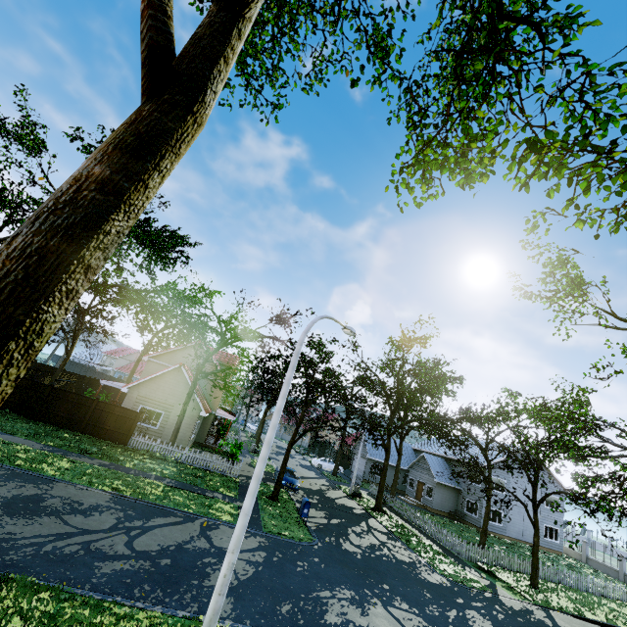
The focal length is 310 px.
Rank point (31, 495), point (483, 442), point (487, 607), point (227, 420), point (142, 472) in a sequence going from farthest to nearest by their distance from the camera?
point (227, 420) → point (483, 442) → point (142, 472) → point (487, 607) → point (31, 495)

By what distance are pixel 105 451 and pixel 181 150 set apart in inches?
814

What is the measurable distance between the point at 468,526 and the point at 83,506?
3643cm

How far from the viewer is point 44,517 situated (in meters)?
10.3

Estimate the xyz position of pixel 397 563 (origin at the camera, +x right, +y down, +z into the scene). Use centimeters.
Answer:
(435, 1300, 1628)

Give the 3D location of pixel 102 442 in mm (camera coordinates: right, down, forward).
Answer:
(-13932, 8501, 20688)

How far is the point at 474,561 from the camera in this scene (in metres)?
20.8

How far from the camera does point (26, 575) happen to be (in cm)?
762

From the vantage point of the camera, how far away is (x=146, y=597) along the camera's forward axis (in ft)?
26.7

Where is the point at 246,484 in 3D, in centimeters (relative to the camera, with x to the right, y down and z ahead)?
(-475, 1211, 2220)

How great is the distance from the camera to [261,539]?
14.0 metres

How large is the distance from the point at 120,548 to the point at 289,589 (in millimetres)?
5670

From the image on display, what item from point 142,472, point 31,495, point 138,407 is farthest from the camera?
point 138,407

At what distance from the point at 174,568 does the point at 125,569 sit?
4.75 ft

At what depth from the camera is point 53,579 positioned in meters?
7.76

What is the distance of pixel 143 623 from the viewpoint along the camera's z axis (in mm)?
7215

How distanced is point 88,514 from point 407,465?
40879mm

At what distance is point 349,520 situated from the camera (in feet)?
71.1

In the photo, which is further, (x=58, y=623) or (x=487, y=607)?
(x=487, y=607)

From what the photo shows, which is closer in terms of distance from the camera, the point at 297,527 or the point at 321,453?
the point at 297,527

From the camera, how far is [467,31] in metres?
7.98

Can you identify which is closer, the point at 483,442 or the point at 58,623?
the point at 58,623

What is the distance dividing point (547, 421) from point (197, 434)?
92.7 ft
